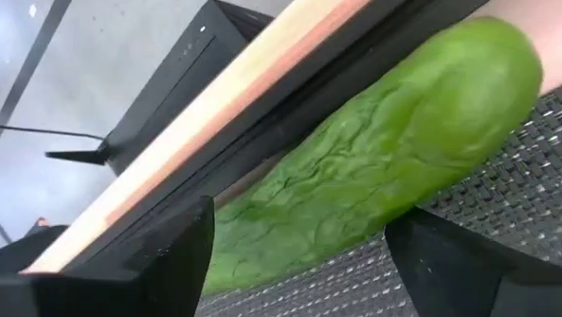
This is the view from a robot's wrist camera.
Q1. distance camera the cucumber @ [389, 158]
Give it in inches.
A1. 3.6

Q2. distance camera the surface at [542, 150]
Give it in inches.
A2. 4.0

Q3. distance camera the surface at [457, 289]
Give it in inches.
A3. 2.8

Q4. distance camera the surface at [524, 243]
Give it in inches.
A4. 4.4

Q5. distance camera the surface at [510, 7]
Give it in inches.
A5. 3.8

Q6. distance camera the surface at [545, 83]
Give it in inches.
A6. 3.9

